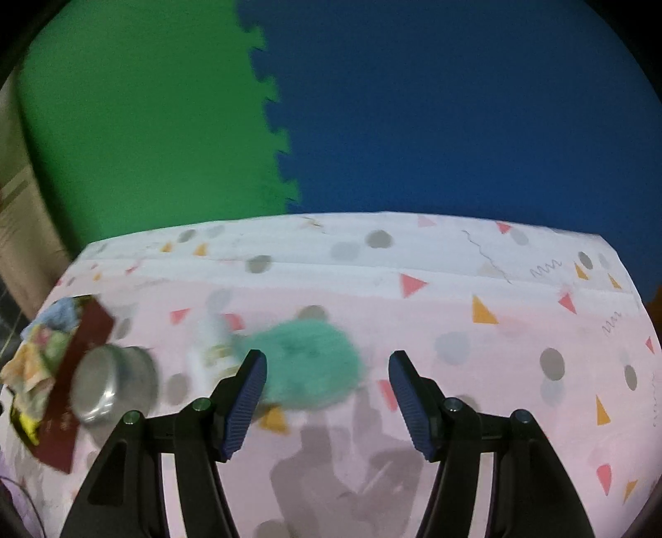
The camera sees the point at (x=347, y=87) at a depth of 220 millimetres.
In this photo, of the point at (x=328, y=460) and the point at (x=151, y=319), the one closer to the camera is the point at (x=328, y=460).
The vector from the point at (x=495, y=146) to the point at (x=151, y=319) has a length of 460 millimetres.
In the comparison between the point at (x=243, y=318) and the point at (x=384, y=439), the closer to the camera is the point at (x=384, y=439).
The point at (x=285, y=230) sits 319 millimetres from the camera.
In this image, the depth of the point at (x=495, y=146) is roughly 222 millimetres.
